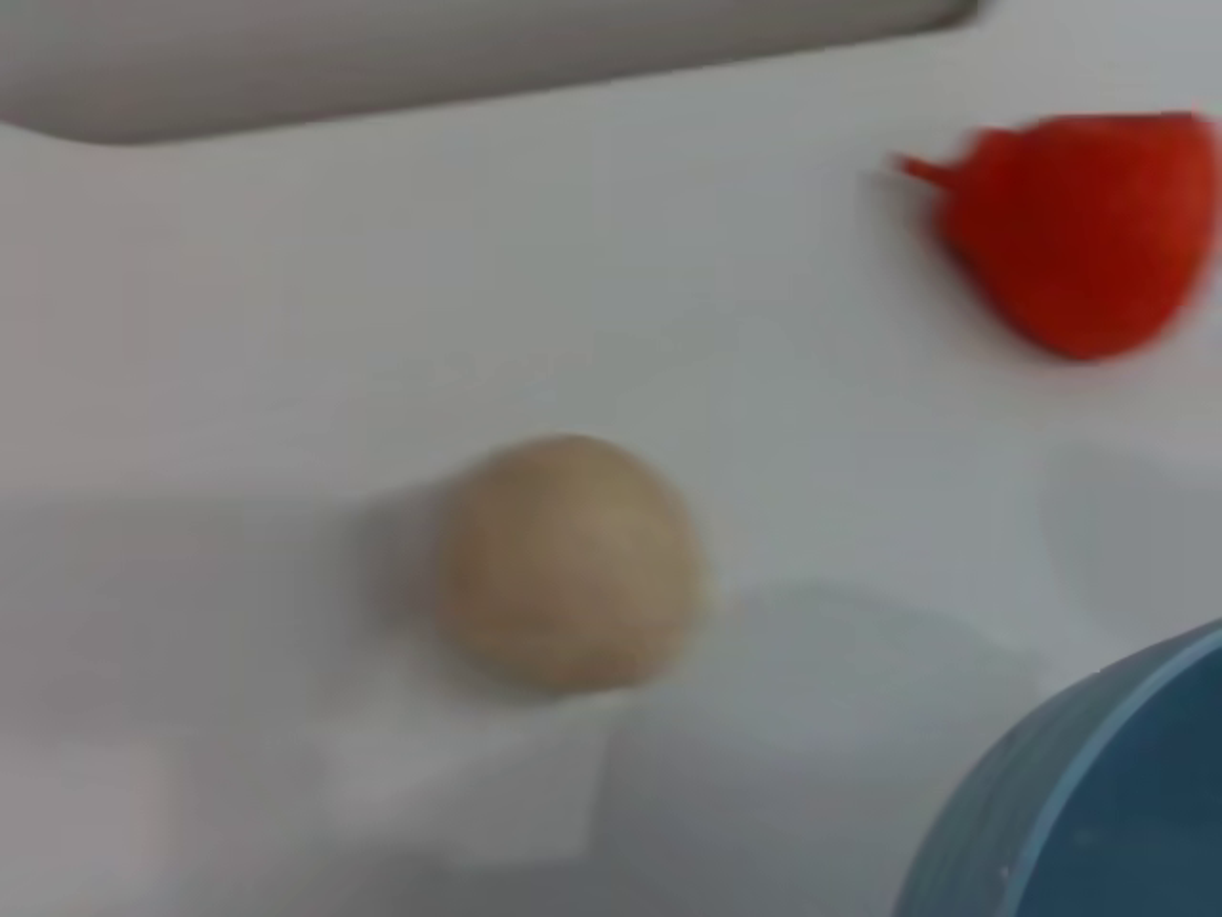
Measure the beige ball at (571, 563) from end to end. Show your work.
Physical size: about 5.7 cm
Endpoints: (571, 436), (571, 690)
Apparent size = 690 - 436 = 254 px
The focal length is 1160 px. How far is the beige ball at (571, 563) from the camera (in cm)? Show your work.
Depth = focal length * physical size / apparent size = 1160 * 5.7 / 254 = 26.0 cm
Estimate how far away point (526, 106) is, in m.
0.365
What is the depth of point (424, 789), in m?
0.257
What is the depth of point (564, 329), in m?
0.327
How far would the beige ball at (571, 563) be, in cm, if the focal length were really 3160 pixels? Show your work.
Depth = focal length * physical size / apparent size = 3160 * 5.7 / 254 = 70.9 cm
